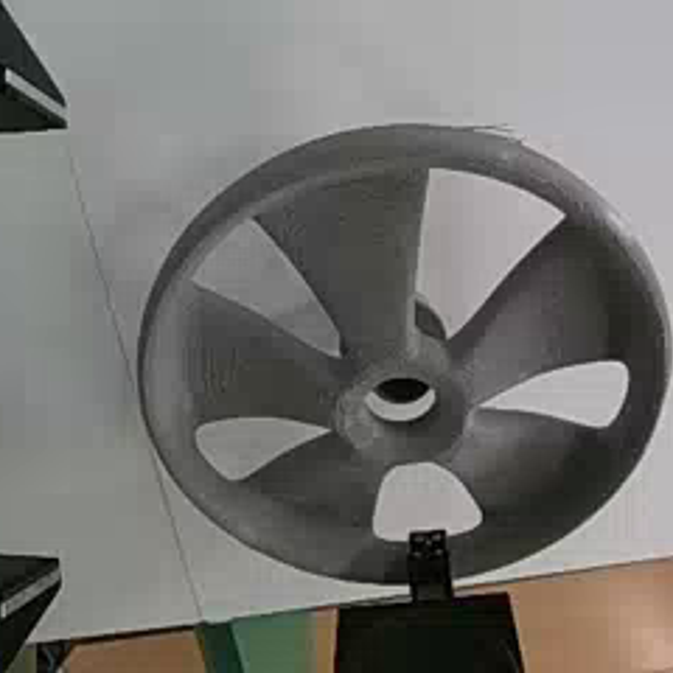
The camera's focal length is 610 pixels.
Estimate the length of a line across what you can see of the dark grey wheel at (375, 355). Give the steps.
Real size ≈ 26.7 cm
Edge pixels: (140, 383), (666, 322)
Size in the image = √((666 - 140)² + (383 - 322)²) = 530 px
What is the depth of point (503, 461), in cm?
37.2
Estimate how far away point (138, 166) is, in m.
0.402
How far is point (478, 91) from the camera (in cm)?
39.6
